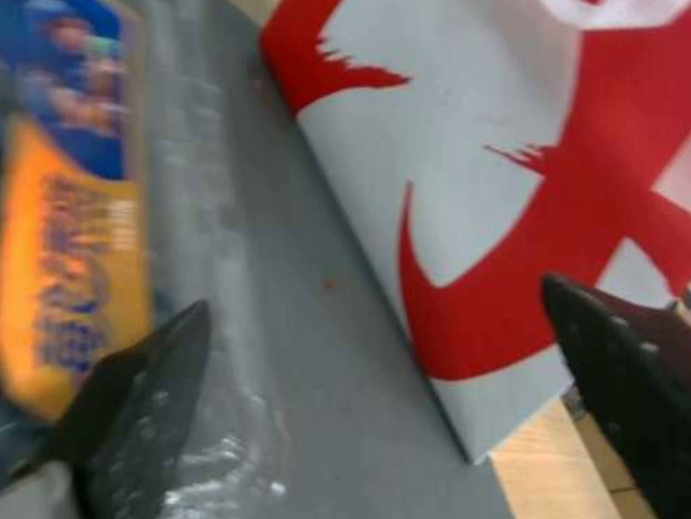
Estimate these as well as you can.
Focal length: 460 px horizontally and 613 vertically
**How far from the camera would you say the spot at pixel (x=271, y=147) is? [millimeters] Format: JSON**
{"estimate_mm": 295}

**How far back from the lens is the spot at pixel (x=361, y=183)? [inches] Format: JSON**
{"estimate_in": 12.0}

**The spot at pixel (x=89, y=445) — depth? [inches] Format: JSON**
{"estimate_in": 3.0}

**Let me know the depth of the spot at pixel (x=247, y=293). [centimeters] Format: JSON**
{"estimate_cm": 20.7}

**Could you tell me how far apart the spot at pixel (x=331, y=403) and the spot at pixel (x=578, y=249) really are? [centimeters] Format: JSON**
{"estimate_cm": 14.0}

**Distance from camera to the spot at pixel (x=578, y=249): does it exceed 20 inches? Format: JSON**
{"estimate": false}

